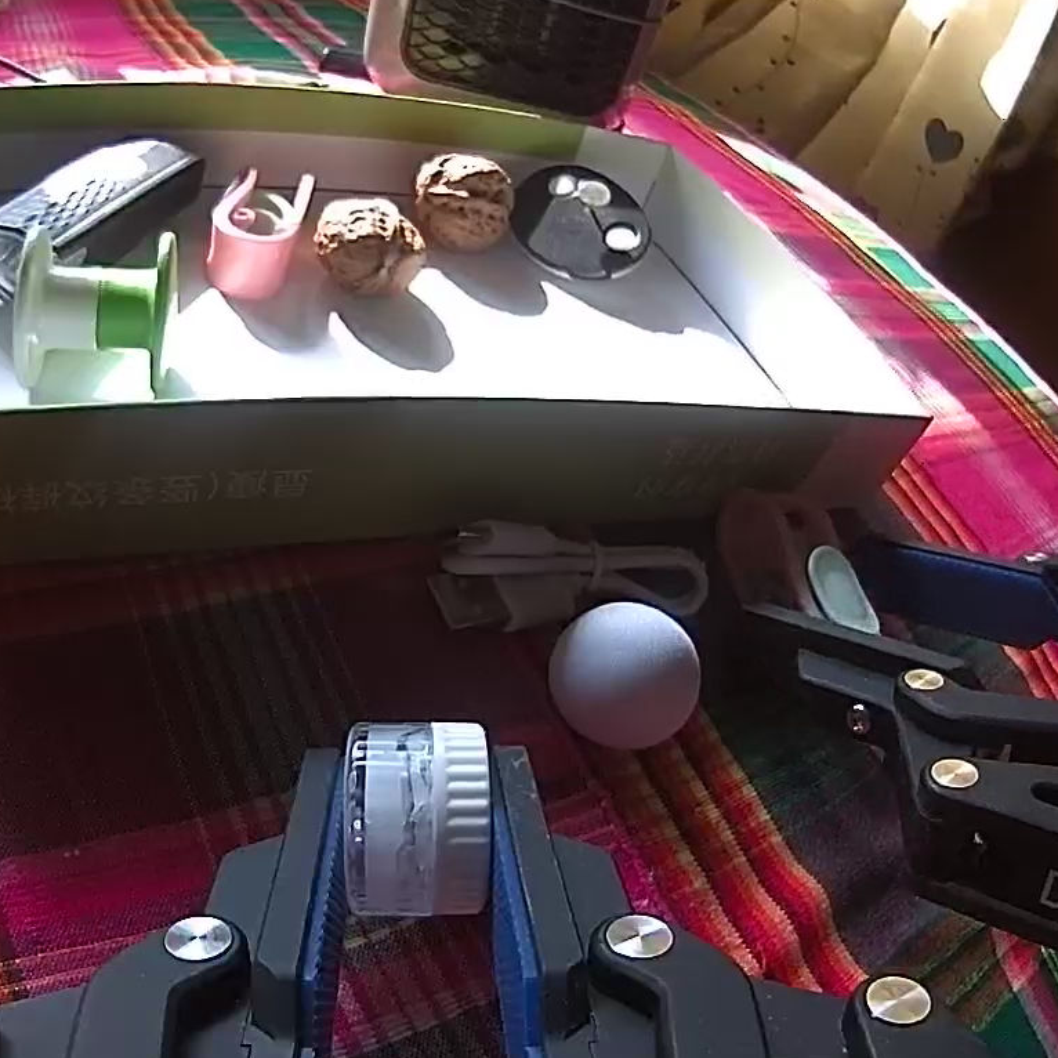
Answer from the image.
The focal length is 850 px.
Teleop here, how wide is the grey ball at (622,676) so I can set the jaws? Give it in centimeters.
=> approx. 2.5 centimeters
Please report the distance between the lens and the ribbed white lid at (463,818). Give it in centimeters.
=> approx. 10.1 centimeters
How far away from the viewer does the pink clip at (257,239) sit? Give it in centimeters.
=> approx. 19.1 centimeters
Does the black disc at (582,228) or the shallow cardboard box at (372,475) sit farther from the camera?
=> the black disc
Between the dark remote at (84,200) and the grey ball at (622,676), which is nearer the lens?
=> the grey ball
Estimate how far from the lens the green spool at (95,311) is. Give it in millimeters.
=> approx. 153 millimeters
